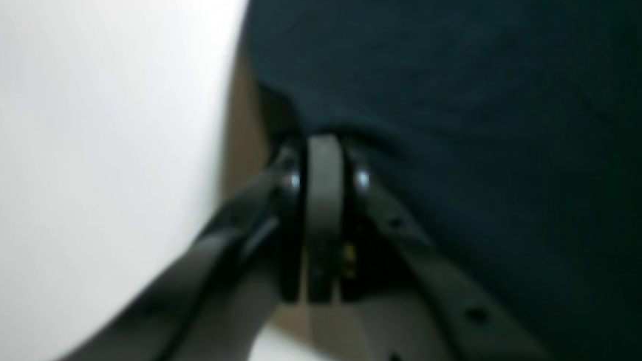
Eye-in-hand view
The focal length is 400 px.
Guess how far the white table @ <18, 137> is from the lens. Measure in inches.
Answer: 7.9 inches.
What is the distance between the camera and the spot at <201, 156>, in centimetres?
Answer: 21.9 centimetres.
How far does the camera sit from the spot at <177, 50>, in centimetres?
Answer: 22.5 centimetres.
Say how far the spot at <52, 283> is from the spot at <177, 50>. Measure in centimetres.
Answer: 13.8 centimetres.
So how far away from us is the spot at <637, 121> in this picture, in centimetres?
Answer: 23.2 centimetres.
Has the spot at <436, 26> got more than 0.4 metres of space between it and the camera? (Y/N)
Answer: N.
